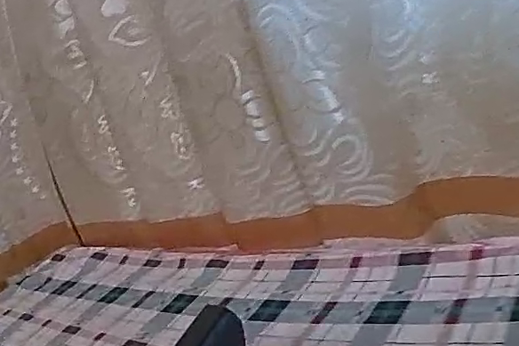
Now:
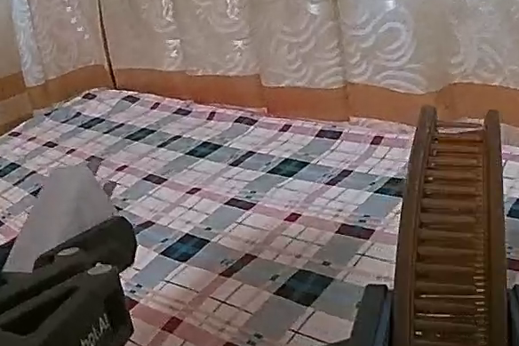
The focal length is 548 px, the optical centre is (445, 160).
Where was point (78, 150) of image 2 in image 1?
[54, 321]
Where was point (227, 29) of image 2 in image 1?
[177, 171]
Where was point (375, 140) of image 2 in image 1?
[354, 262]
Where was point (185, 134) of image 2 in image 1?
[158, 289]
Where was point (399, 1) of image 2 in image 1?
[346, 111]
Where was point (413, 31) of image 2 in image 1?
[368, 141]
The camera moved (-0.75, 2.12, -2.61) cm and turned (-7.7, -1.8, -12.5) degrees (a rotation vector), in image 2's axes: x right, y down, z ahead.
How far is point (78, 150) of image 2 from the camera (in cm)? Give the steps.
In image 1: (54, 321)
Lens distortion: too large to triangulate
Estimated depth ≈ 39.8 cm
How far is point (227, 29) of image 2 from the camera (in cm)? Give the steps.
In image 1: (177, 171)
Lens distortion: too large to triangulate
Estimated depth ≈ 44.9 cm
